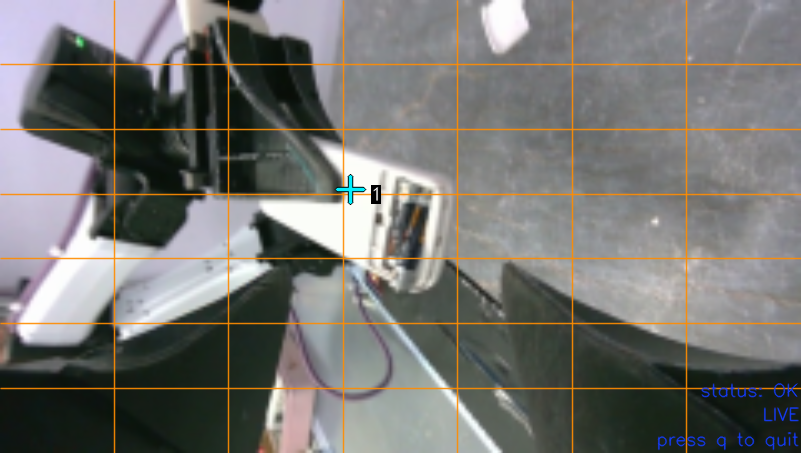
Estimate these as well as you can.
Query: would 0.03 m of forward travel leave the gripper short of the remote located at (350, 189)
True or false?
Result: true
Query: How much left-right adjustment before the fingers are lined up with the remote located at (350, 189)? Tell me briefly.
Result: Looks like 0.022 m to the left.
